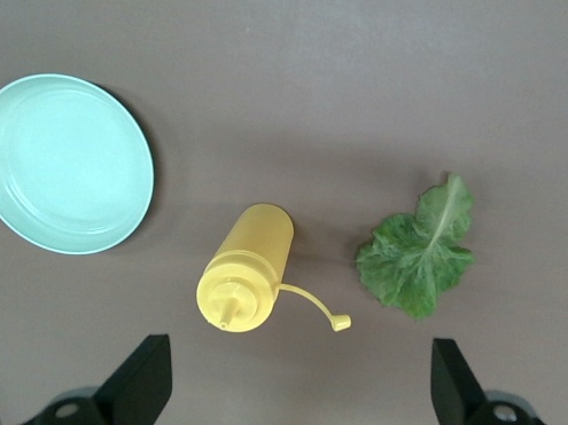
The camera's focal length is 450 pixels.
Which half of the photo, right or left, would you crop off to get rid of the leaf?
right
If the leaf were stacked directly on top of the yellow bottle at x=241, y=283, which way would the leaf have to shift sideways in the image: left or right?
left
